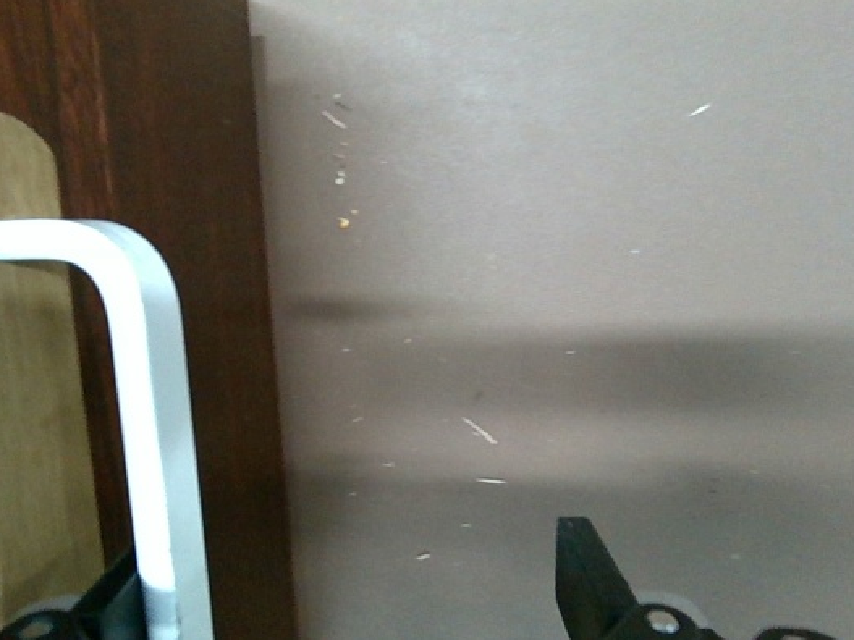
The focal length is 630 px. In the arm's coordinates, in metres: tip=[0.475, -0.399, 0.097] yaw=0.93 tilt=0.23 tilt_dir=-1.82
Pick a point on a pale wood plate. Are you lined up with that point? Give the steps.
Pale wood plate: at (2, 380)
Where the gripper would land: (437, 411)
Error right in the picture ≈ -0.063 m
Error up in the picture ≈ 0.055 m
Picture right, in the arm's axes = (cos(yaw), sin(yaw)) = (cos(0.93), sin(0.93)) = (0.598, 0.802)
Picture up, in the arm's axes = (-sin(yaw), cos(yaw)) = (-0.802, 0.598)
Move = error right · picture right + error up · picture up = -0.063 · (0.598, 0.802) + 0.055 · (-0.802, 0.598) = (-0.082, -0.018) m
Goal = tip + move = (0.475, -0.399) + (-0.082, -0.018) = (0.393, -0.417) m
Length of the move = √((-0.082)² + (-0.018)²) = 0.084 m
Lined up (within 0.02 m)? 0.084 ≥ 0.02, so no
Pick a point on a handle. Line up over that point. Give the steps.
Handle: at (152, 446)
Where the gripper would land: (437, 411)
Error right in the picture ≈ -0.029 m
Error up in the picture ≈ 0.043 m (measured parallel to the ground, though from here the point appears below the landing spot)
Picture right, in the arm's axes = (cos(yaw), sin(yaw)) = (cos(0.93), sin(0.93)) = (0.598, 0.802)
Picture up, in the arm's axes = (-sin(yaw), cos(yaw)) = (-0.802, 0.598)
Move = error right · picture right + error up · picture up = -0.029 · (0.598, 0.802) + 0.043 · (-0.802, 0.598) = (-0.052, 0.002) m
Goal = tip + move = (0.475, -0.399) + (-0.052, 0.002) = (0.423, -0.397) m
Length of the move = √((-0.052)² + 0.002²) = 0.052 m
Lined up before moving (within 0.02 m)? 0.052 ≥ 0.02, so no
